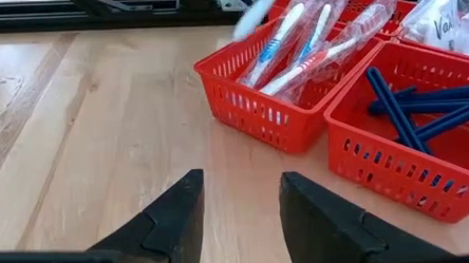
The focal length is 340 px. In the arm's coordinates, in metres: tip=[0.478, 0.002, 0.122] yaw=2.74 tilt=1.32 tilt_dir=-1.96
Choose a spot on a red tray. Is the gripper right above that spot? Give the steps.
Red tray: at (416, 181)
Spot straight below the gripper: below the image
Gap right in the image: about 0.122 m
Gap up in the image: about 0.080 m
Image right, in the arm's axes = (cos(yaw), sin(yaw)) = (cos(2.74), sin(2.74)) = (-0.920, 0.391)
Image up, in the arm's axes = (-sin(yaw), cos(yaw)) = (-0.391, -0.920)
Move = gap right * image right + gap up * image up = 0.122 * (-0.920, 0.391) + 0.080 * (-0.391, -0.920) = (-0.144, -0.026) m
Target = tip + move = (0.478, 0.002) + (-0.144, -0.026) = (0.334, -0.024) m
Length of the move = sqrt((-0.144)^2 + (-0.026)^2) = 0.146 m
Lined up (within 0.02 m)? 0.146 >= 0.02, so no
